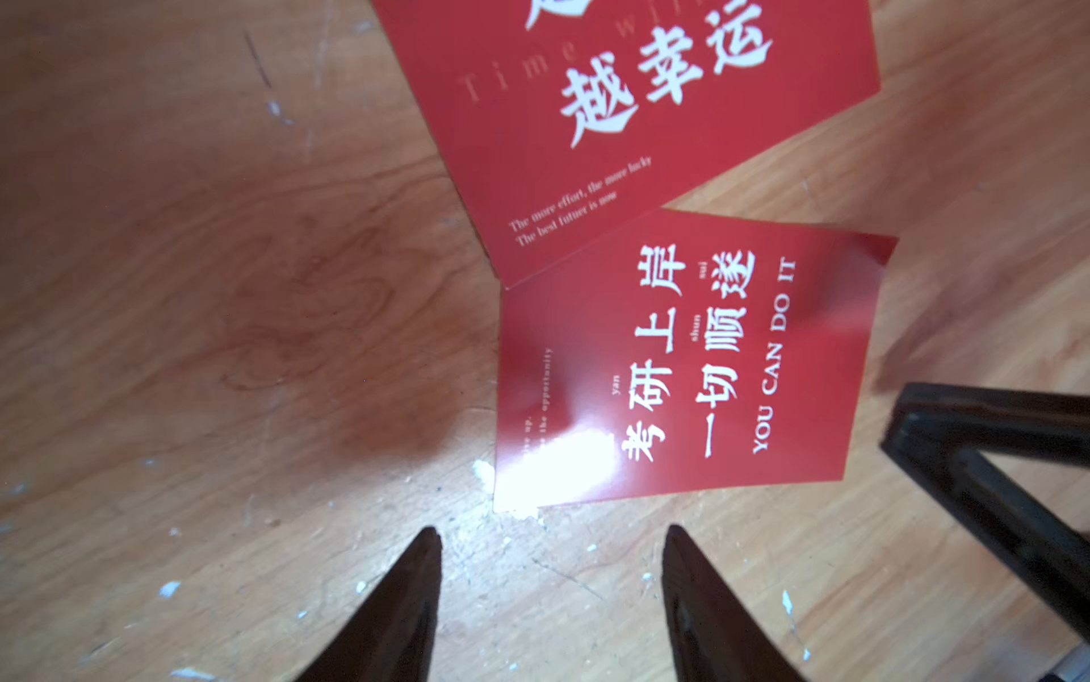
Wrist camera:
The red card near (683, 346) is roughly 0.093 m across.
